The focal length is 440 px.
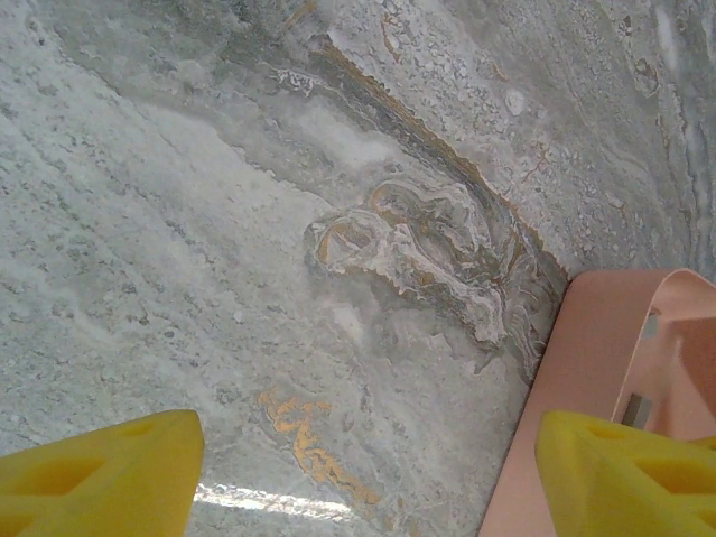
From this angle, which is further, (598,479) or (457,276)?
(457,276)

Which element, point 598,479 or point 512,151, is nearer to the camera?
point 598,479

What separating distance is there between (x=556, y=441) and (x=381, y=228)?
9.7cm

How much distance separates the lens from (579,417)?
0.083 metres

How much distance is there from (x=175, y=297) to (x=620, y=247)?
0.216m

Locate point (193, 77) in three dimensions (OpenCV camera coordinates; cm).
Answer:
(-4.8, -5.5, 12.8)

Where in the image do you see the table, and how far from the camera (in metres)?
(202, 224), 0.134 metres

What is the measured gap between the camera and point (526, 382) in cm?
20.7

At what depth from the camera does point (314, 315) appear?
0.154m

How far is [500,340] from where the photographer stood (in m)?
0.196

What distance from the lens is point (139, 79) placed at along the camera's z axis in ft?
0.400

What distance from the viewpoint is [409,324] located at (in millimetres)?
173

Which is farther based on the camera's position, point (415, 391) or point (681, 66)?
point (681, 66)

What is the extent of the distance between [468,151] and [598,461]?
13.2 centimetres

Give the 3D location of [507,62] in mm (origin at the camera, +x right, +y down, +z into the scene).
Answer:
(61, -85, 179)

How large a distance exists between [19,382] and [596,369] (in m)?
0.198

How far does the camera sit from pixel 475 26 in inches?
6.71

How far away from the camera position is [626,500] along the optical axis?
2.43 inches
